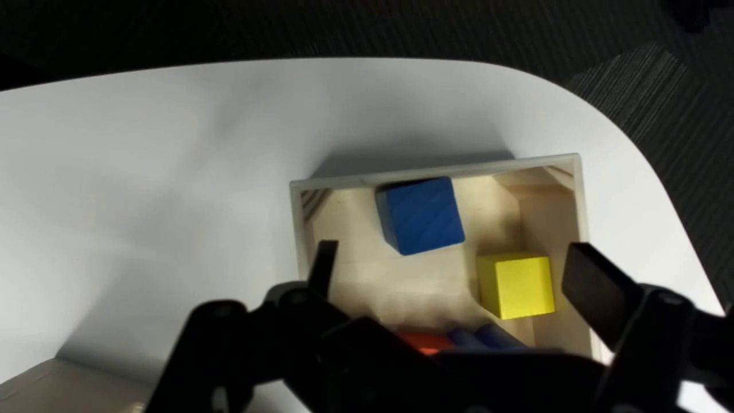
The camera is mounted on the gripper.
<question>Teleop here, how wide is the yellow block so I can set the jaws?</question>
<answer>1.6 in.</answer>
<question>distance camera the yellow block</question>
<answer>8.8 in.</answer>
